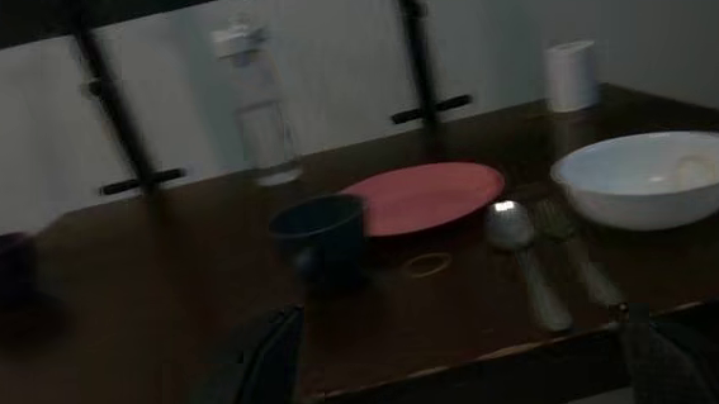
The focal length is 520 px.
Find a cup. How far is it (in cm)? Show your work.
Position in the image: (320, 236)
Edge pixels: (277, 246), (365, 242)
Apparent span = sqrt((365 - 277)**2 + (246 - 242)**2) = 88 px
Real span ~ 7.2 cm
Distance from the camera = focal length * real span / apparent span = 520 * 7.2 / 88 = 42.5 cm
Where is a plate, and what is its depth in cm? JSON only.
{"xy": [444, 202], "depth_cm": 58.3}
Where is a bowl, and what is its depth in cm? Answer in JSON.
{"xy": [666, 179], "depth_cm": 47.8}
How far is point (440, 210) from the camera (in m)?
0.561
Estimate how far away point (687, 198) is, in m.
0.367
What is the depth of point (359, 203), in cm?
46.6
